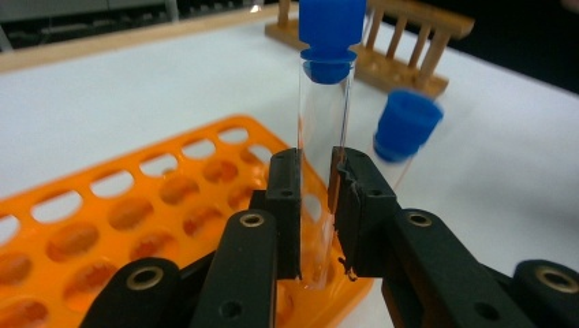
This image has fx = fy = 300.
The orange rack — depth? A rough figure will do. About 5 in.
